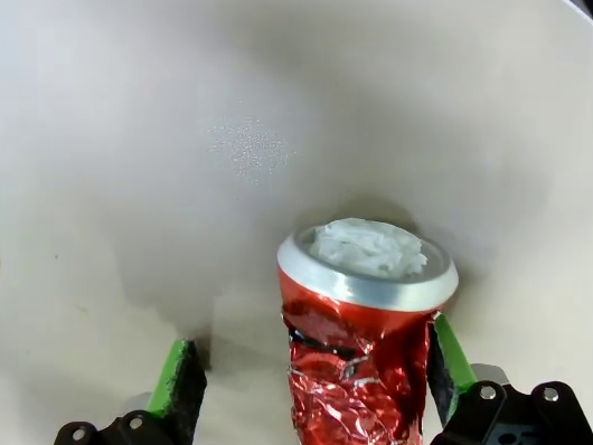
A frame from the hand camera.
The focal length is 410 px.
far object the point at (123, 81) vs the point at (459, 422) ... the point at (123, 81)
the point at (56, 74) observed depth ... 11.6cm
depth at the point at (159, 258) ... 13.5cm
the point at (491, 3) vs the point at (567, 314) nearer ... the point at (491, 3)
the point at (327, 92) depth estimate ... 12.1cm
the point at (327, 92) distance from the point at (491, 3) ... 6.6cm
